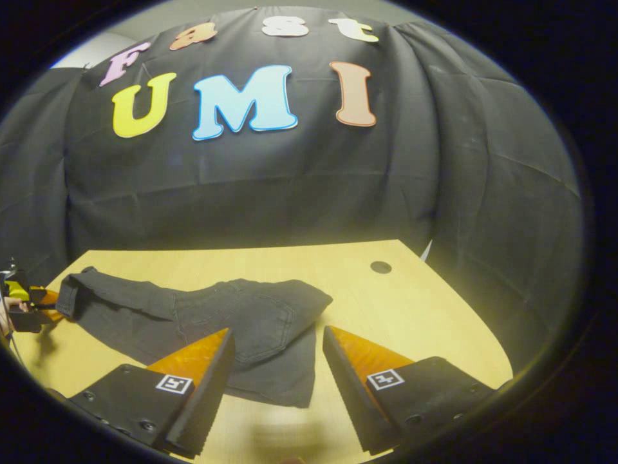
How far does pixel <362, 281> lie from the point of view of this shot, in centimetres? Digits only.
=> 42.1
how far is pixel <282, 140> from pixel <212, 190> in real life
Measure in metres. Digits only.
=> 0.279
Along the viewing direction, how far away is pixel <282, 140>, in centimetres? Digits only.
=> 55.8
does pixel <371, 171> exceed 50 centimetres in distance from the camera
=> yes
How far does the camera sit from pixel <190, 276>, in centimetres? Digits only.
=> 40.7
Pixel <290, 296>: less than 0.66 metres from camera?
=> yes
